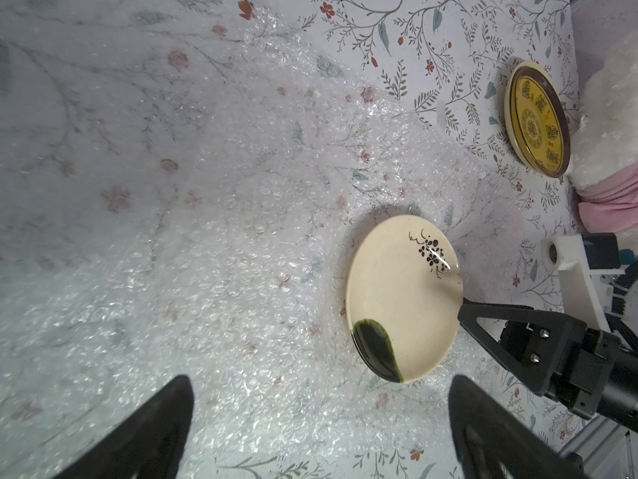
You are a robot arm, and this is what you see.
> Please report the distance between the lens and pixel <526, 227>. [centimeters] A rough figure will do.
37
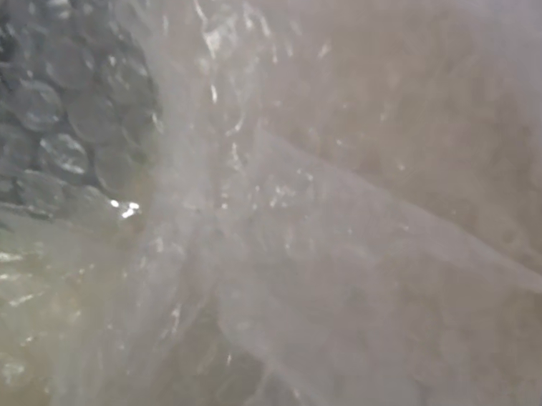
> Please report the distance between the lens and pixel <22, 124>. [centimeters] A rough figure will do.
10
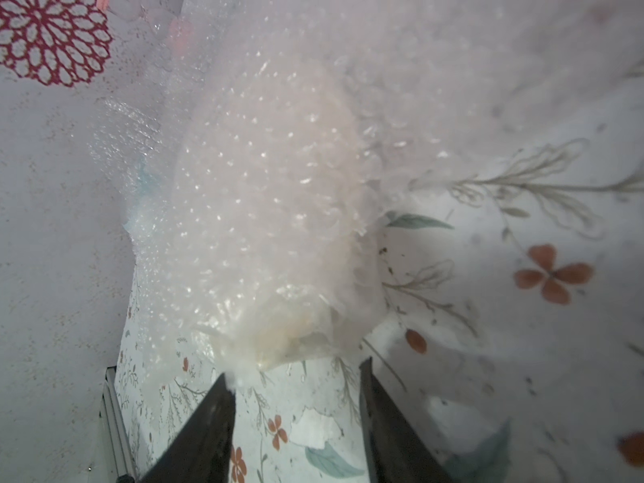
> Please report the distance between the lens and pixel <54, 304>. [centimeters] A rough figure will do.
39
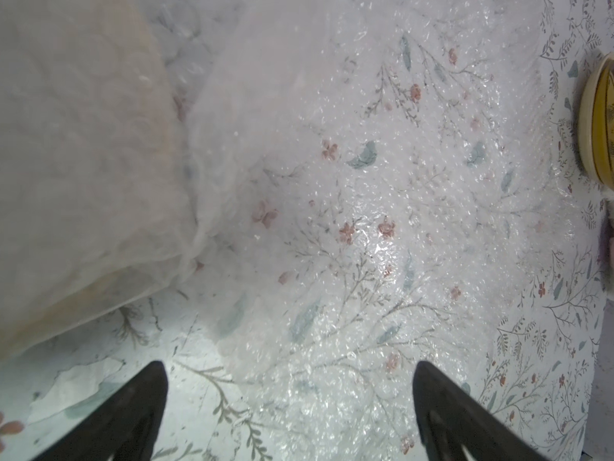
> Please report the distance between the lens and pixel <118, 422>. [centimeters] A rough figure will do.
6
